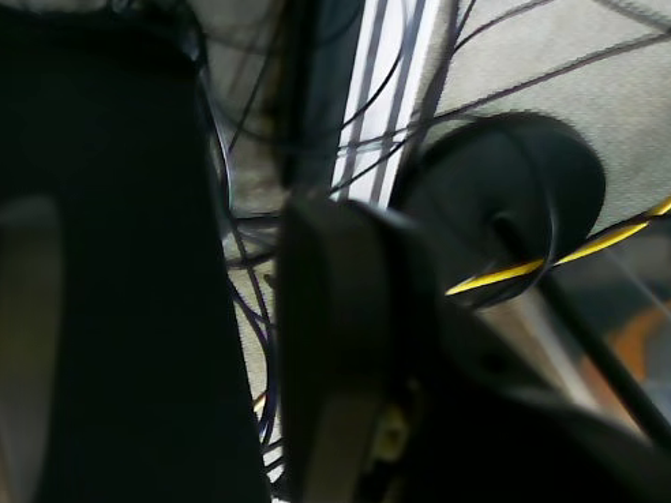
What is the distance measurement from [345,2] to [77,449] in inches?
16.79

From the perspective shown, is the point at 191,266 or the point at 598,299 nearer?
the point at 191,266

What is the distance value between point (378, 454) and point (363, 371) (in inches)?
0.48

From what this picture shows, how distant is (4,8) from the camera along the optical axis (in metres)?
0.57

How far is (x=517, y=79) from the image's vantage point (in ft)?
2.29

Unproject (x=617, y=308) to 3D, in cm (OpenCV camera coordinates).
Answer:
(27.0, 5.9, 79.9)

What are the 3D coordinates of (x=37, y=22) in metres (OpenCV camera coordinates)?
(-0.238, -0.184, 0.569)

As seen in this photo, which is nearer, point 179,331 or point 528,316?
point 179,331

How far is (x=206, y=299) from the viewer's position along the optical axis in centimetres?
35.0

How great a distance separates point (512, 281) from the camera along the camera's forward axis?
0.79m

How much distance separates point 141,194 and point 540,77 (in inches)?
16.58

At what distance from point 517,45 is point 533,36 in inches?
0.56

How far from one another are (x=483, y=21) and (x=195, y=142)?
1.002 ft

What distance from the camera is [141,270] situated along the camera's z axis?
1.171 feet

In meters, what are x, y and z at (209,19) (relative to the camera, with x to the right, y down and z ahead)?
(-0.105, -0.189, 0.609)

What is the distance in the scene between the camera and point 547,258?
0.81 meters

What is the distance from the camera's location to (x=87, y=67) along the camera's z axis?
1.713 feet

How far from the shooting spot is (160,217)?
39.6 cm

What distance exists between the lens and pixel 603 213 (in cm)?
80.6

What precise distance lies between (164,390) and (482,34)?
1.558 ft

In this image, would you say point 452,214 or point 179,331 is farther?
point 452,214
